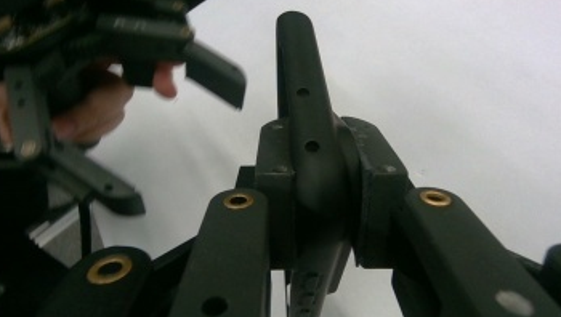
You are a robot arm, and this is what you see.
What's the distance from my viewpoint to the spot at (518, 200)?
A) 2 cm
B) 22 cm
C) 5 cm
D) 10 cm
B
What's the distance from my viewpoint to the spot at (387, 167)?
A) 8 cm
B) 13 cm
A
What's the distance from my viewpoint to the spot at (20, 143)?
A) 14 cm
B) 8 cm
A
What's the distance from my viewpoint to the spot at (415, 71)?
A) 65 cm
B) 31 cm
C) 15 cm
B
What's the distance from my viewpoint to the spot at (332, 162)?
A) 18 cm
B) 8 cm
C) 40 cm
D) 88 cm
B
